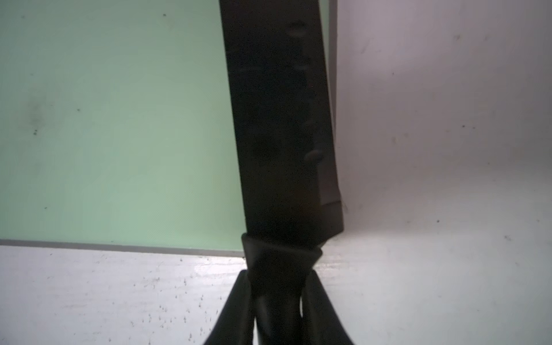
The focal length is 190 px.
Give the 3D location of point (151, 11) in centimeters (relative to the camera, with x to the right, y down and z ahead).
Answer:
(-8.4, -10.3, 13.2)

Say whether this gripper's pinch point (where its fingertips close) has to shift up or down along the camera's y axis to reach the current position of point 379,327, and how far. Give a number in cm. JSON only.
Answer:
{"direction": "down", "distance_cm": 5.7}

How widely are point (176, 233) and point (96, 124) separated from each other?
0.310 feet

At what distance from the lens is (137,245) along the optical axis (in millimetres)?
149

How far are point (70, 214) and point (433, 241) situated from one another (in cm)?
27.1

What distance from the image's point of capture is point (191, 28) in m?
0.132

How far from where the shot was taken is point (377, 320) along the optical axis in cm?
14.2

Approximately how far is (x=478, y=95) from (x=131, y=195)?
0.249 metres

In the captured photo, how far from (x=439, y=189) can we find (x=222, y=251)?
0.159 meters

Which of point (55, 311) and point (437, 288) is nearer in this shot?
point (437, 288)

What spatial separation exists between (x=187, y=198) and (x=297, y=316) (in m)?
0.109

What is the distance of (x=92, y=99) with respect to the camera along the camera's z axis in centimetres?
14.0

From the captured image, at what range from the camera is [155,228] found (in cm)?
14.7

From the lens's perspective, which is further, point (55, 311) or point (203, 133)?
point (55, 311)

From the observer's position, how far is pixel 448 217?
13.3cm

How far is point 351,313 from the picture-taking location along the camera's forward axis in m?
0.143

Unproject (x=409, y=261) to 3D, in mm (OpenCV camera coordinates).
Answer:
(96, 59, 137)

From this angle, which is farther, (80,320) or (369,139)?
(80,320)

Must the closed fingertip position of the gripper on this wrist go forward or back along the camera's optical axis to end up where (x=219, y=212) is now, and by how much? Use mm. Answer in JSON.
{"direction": "forward", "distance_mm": 48}

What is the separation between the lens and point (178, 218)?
145mm

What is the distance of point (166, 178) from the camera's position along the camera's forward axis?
0.467 ft

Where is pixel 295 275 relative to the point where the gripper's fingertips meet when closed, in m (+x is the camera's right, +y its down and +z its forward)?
(0.007, -0.015, -0.025)

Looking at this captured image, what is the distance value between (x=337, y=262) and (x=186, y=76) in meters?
0.164

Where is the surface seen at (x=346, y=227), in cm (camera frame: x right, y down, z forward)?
(5.1, 3.7, 13.8)

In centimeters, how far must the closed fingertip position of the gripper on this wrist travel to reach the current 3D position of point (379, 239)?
8.6
